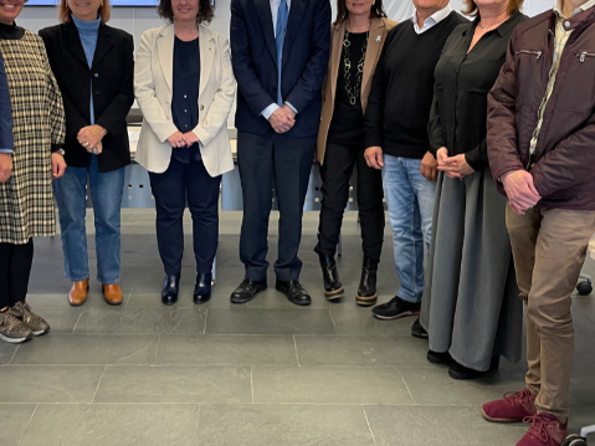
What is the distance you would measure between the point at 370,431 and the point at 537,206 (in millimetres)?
994

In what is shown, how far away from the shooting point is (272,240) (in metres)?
4.75

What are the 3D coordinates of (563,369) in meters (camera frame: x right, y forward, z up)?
(0.88, 2.46, -0.49)

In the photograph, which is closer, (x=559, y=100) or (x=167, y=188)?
(x=559, y=100)

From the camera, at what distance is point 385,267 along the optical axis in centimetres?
440

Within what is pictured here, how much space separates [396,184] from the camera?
340 centimetres

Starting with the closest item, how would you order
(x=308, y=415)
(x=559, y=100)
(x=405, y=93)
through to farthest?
(x=559, y=100) → (x=308, y=415) → (x=405, y=93)

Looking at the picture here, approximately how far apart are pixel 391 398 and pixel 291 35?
5.88 feet

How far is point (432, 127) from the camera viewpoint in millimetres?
3029

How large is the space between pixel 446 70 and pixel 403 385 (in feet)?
4.28

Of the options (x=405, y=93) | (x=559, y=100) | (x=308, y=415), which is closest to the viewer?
(x=559, y=100)

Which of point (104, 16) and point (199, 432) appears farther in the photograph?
point (104, 16)

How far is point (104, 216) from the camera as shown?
11.5 feet

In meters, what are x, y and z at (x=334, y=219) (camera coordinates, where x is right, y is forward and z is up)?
(0.19, 3.68, 0.02)

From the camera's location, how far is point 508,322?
2.93m

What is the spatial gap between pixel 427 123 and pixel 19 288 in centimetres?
208

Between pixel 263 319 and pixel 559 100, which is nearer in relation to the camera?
pixel 559 100

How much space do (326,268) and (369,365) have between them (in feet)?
2.67

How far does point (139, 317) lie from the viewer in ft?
11.5

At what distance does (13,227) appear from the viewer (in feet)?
9.62

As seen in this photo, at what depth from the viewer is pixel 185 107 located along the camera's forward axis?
3455 millimetres

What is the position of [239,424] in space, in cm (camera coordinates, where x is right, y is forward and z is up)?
(-22, 260, -75)

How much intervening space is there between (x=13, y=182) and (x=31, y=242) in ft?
1.27
